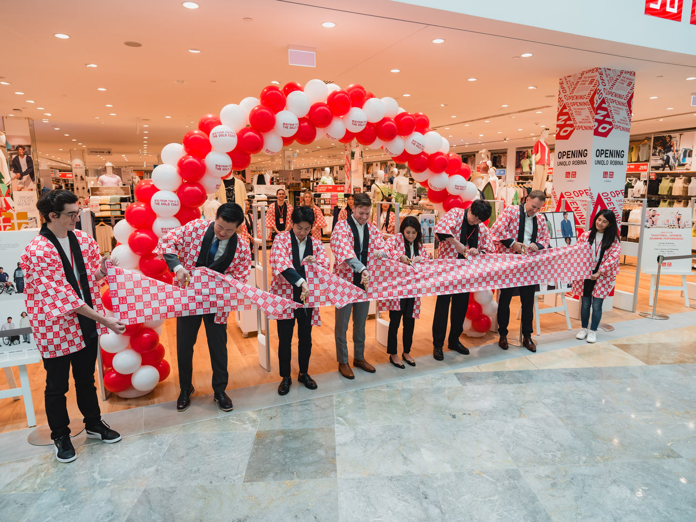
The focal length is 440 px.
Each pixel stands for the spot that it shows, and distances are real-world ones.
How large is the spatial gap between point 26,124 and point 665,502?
14397mm

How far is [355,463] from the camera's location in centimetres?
278

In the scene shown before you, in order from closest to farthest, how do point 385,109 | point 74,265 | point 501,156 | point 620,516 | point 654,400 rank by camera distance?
point 620,516
point 74,265
point 654,400
point 385,109
point 501,156

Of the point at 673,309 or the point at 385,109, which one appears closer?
the point at 385,109

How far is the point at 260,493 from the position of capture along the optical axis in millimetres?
2521

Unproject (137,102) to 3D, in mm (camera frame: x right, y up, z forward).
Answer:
(-4288, 3239, 9024)

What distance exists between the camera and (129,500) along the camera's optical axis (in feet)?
8.16

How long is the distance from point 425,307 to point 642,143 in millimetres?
10210

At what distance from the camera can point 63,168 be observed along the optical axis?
33338mm

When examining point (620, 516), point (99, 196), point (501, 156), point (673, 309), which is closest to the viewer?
point (620, 516)

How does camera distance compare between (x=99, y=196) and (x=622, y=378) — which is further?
(x=99, y=196)

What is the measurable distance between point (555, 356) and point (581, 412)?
3.93 feet

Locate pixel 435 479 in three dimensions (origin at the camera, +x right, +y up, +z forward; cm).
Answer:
(52, -131, 261)

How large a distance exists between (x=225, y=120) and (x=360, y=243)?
162 cm

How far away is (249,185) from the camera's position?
15158 millimetres

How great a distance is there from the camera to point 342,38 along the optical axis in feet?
16.1

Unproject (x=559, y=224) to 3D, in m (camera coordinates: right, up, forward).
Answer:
(2.67, 0.46, 5.42)

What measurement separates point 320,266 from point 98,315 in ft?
5.22

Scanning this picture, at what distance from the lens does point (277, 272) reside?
3.50 meters

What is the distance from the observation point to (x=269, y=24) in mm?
4477

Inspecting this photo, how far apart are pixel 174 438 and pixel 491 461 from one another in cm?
216

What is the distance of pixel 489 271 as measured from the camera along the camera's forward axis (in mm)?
4193

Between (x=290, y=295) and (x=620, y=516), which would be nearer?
(x=620, y=516)
